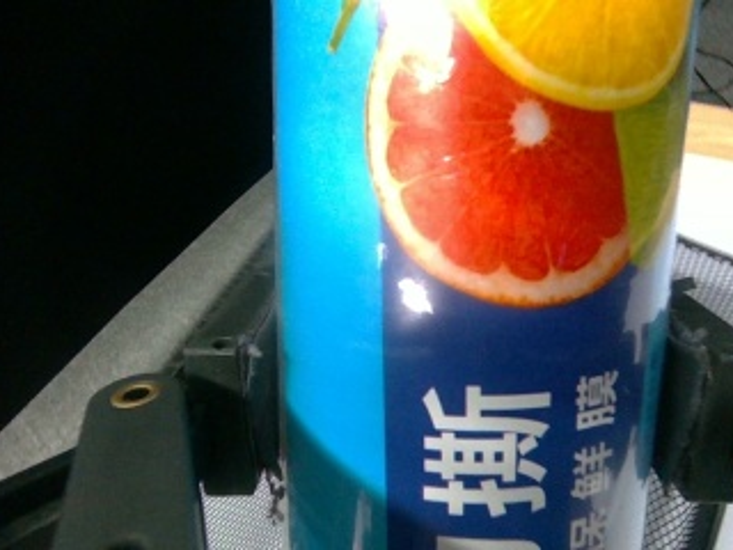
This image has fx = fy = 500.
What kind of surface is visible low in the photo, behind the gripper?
There is a dark mesh surface with small holes behind the gripper.
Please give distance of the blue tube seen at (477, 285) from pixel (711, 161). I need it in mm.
368
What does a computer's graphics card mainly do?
Renders images for display
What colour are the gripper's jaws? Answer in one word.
Black
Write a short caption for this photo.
Gripper holding a fruit-printed cylindrical package
